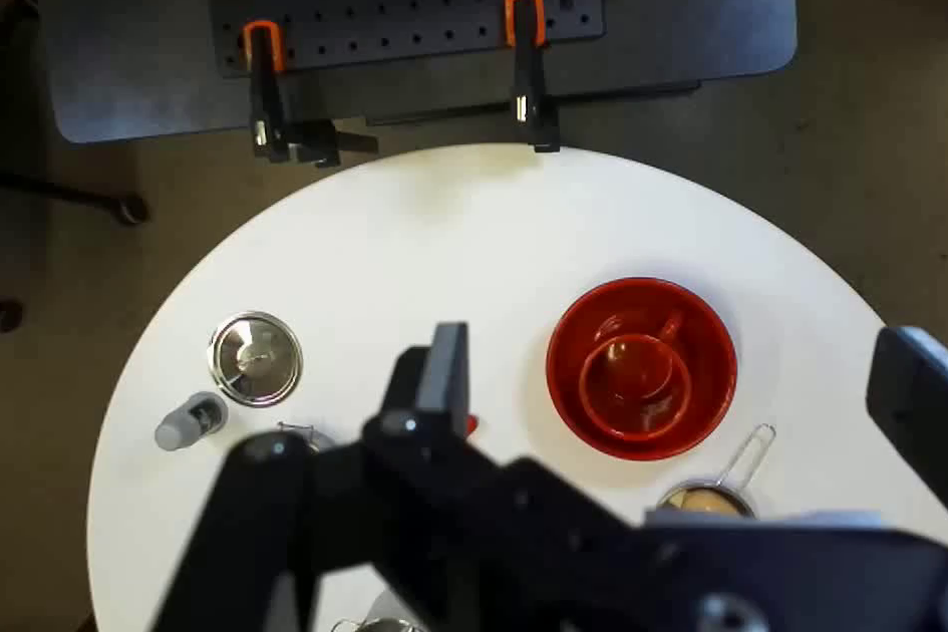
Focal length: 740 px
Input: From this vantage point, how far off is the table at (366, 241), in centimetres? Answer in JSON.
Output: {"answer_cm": 71.4}
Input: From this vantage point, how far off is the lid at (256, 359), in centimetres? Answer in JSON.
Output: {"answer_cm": 74.8}
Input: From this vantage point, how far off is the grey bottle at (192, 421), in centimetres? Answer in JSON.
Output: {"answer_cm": 71.7}
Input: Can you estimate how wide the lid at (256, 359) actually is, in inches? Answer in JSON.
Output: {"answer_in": 3.8}
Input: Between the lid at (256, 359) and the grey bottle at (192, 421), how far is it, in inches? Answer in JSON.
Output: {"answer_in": 3.2}
